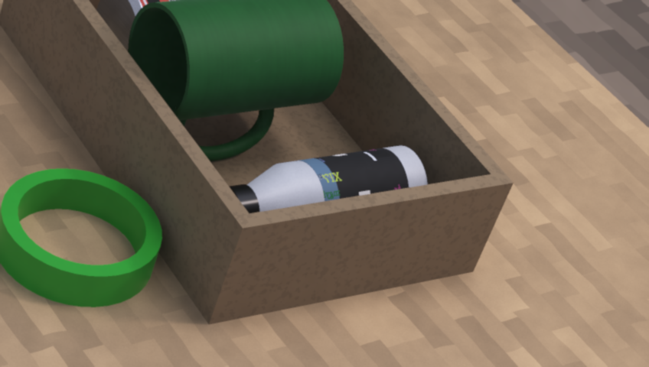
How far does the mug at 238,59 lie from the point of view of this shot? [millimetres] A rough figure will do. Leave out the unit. 1166
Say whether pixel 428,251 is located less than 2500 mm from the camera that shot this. Yes
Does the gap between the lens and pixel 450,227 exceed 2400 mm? No
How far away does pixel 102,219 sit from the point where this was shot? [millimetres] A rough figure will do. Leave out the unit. 1162
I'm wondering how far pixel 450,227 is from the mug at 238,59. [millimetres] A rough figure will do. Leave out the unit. 166
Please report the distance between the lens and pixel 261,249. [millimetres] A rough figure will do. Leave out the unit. 1095
